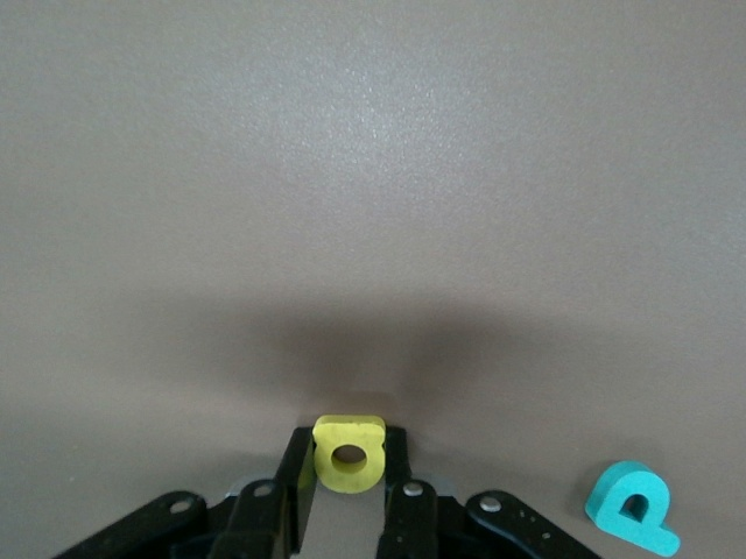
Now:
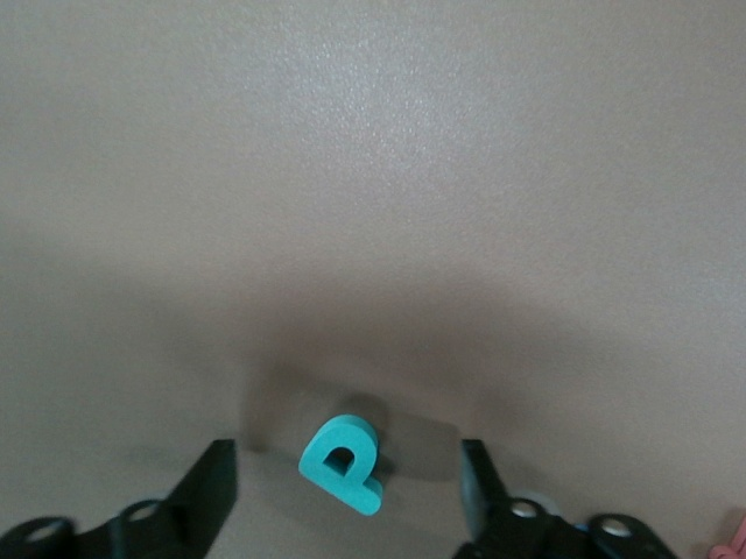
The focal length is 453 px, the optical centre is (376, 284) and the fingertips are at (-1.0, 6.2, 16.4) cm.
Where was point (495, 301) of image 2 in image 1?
out of view
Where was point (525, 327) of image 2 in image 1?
out of view
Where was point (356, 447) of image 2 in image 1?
[648, 491]
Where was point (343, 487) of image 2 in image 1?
[642, 533]
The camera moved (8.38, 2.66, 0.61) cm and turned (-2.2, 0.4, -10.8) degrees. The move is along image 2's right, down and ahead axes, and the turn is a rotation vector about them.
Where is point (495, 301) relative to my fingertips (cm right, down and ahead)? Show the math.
Match in image 1: out of view, so can't triangulate
Depth by eye ≈ 14.7 cm
Right of the camera = (x - centre x) · depth / focal length = (495 - 376) · 14.7 / 453 = 3.9 cm
Down from the camera = (y - centre y) · depth / focal length = (301 - 284) · 14.7 / 453 = 0.6 cm
Offset = (right, down, depth) - fingertips = (3.9, 0.6, 14.7) - (-1.0, 6.2, 16.4) = (4.9, -5.6, -1.7) cm
Between the fingers? no
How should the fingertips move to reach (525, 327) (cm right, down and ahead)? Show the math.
Match in image 1: out of view, so can't triangulate
Depth by eye ≈ 14.8 cm
Right of the camera = (x - centre x) · depth / focal length = (525 - 376) · 14.8 / 453 = 4.9 cm
Down from the camera = (y - centre y) · depth / focal length = (327 - 284) · 14.8 / 453 = 1.4 cm
Offset = (right, down, depth) - fingertips = (4.9, 1.4, 14.8) - (-1.0, 6.2, 16.4) = (5.9, -4.8, -1.6) cm
Between the fingers? no
